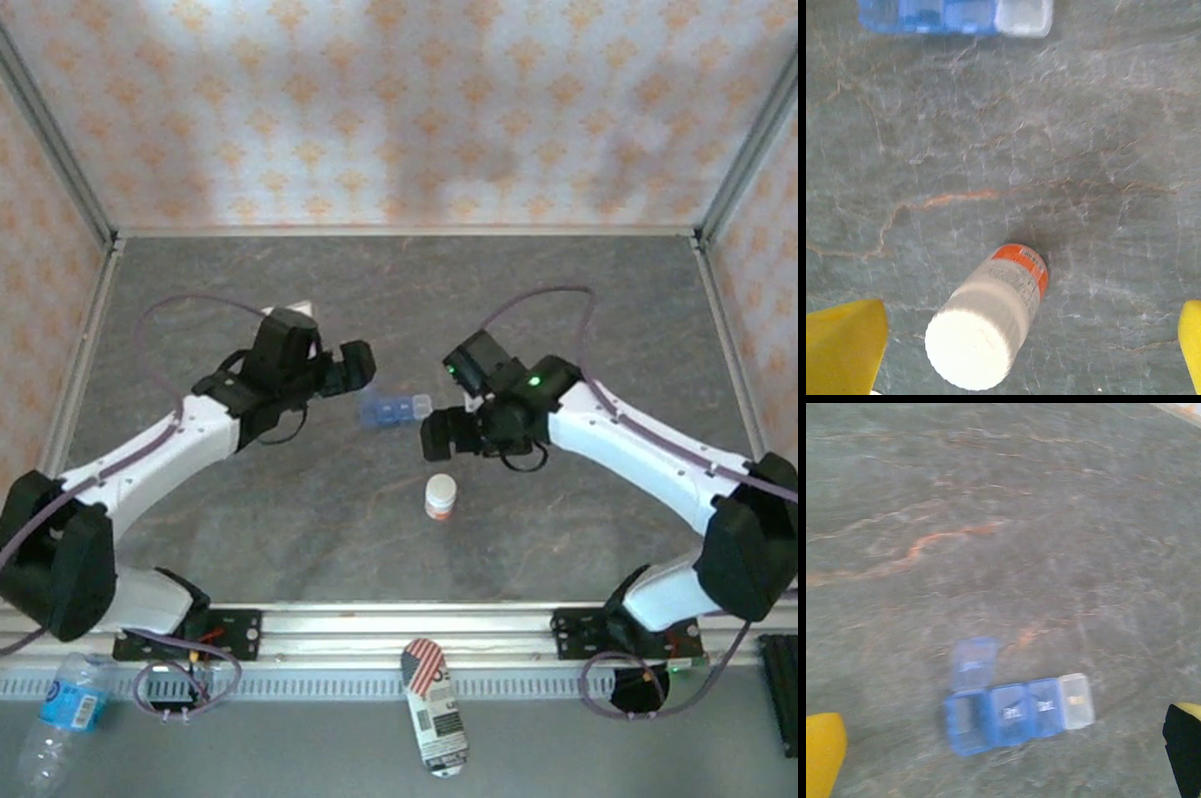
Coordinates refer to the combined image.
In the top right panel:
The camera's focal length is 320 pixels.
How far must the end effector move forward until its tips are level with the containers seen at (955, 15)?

Around 0.133 metres to go.

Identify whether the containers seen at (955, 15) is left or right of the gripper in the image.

From what I can see, left.

